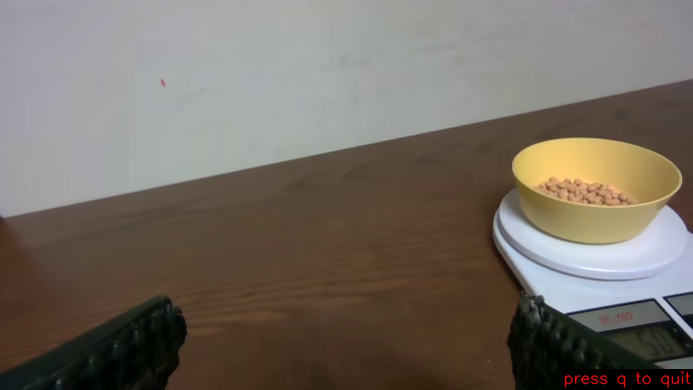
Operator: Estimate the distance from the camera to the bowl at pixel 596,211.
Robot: 25.2 centimeters
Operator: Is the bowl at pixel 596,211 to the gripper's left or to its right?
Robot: Right
